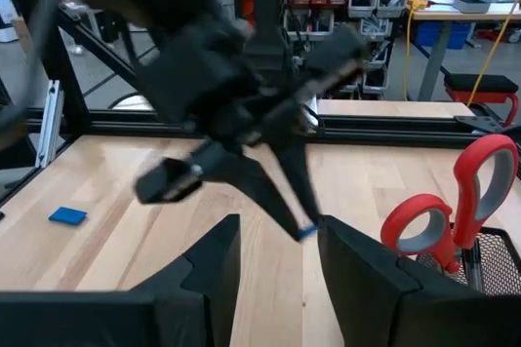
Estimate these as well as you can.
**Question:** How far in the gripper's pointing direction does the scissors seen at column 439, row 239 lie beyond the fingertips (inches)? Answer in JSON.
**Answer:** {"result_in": 2.5}

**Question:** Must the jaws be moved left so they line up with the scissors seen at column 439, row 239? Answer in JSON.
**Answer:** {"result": false}

